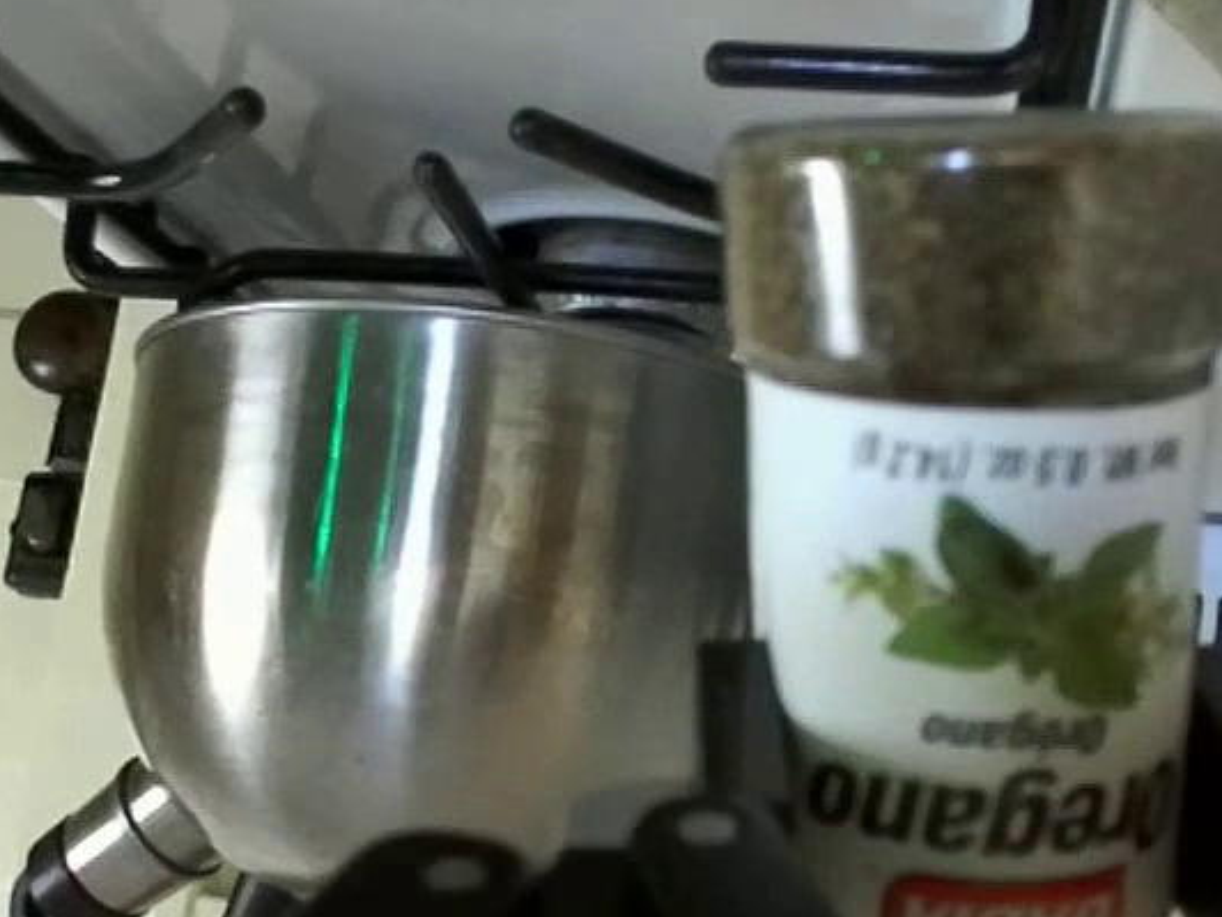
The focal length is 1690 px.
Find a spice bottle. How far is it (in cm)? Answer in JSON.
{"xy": [977, 260], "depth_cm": 12.7}
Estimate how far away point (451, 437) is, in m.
0.36
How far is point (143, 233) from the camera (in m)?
0.42
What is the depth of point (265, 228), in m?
0.44
